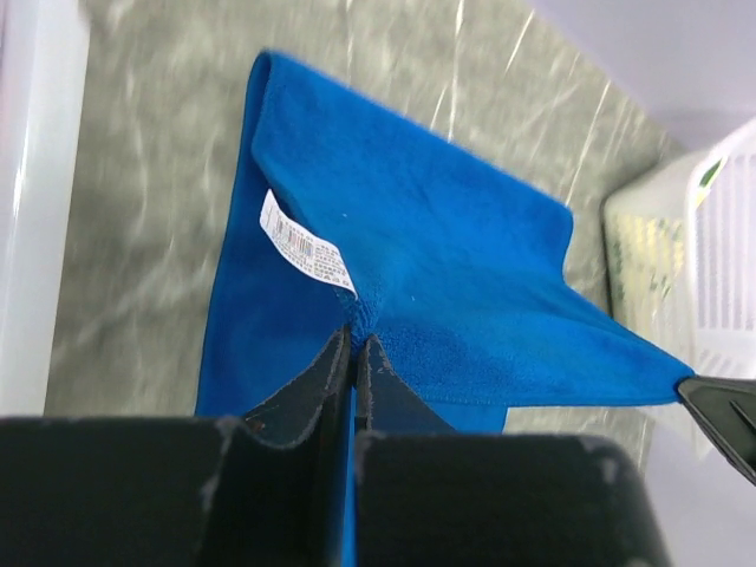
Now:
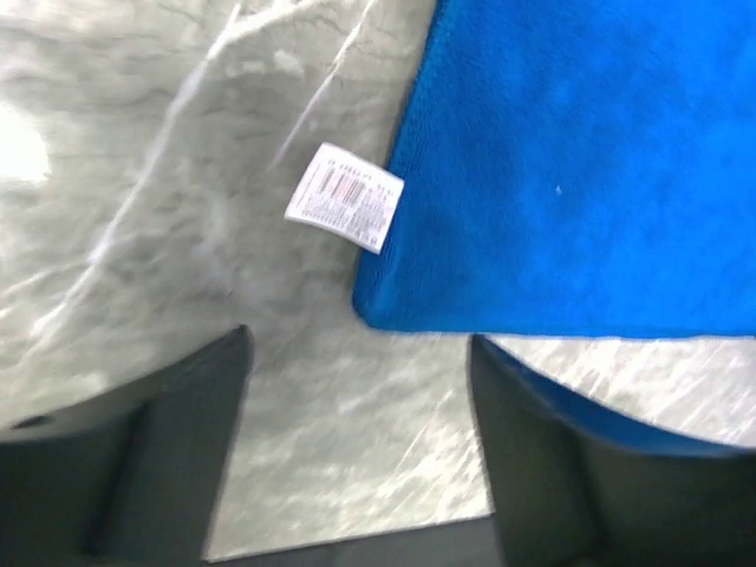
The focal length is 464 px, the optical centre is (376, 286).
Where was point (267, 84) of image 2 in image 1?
out of view
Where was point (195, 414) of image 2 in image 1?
on the gripper
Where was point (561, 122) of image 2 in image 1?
out of view
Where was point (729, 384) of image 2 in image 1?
out of view
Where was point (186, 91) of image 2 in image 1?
out of view
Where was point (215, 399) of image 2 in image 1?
on the gripper
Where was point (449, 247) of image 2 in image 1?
out of view
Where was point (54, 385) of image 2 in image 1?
out of view
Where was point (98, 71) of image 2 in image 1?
out of view
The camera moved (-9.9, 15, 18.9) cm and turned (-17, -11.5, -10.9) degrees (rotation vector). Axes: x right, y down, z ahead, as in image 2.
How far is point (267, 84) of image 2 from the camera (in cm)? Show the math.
Same point in image 1: out of view, so can't triangulate
Depth ≈ 13.0 cm
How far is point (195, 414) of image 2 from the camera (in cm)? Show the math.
Same point in image 1: it moves with the camera, so can't triangulate
Depth ≈ 10.5 cm
